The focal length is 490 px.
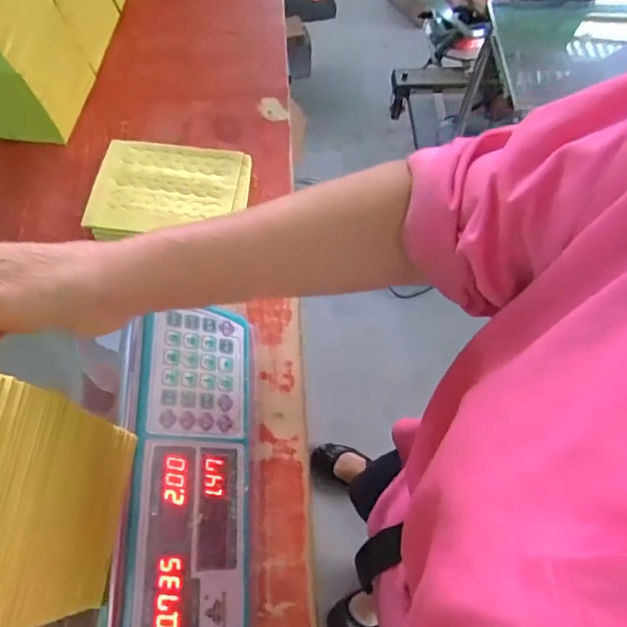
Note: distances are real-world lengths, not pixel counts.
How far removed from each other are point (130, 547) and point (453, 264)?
31.2 centimetres

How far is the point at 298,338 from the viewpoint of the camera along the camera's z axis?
499mm

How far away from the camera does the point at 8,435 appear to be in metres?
0.231

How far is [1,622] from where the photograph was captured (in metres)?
0.224

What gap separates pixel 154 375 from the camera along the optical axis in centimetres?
40.4

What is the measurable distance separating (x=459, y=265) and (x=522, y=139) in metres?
0.086

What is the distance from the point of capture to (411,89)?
1.605 metres

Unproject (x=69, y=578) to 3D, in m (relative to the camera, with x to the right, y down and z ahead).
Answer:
(-0.149, 0.161, 0.284)

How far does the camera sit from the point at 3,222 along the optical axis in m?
0.579

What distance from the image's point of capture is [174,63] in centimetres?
68.8

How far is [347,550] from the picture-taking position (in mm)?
1214

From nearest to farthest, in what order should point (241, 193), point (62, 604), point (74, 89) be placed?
point (62, 604), point (241, 193), point (74, 89)

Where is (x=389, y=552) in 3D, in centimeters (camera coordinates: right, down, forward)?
(6.1, 20.0, 41.5)

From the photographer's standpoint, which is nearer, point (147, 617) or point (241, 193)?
point (147, 617)

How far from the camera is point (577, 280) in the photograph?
0.265 m

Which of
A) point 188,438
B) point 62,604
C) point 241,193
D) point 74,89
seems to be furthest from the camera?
point 74,89

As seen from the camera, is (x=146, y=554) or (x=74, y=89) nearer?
(x=146, y=554)

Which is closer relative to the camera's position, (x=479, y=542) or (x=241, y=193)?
(x=479, y=542)

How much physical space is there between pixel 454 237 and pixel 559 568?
0.639ft

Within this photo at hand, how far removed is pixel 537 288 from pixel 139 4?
71.4cm

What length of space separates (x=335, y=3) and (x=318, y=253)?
1857mm

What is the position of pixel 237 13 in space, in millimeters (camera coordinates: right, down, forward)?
(-118, -446, 723)

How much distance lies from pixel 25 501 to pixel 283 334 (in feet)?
0.958
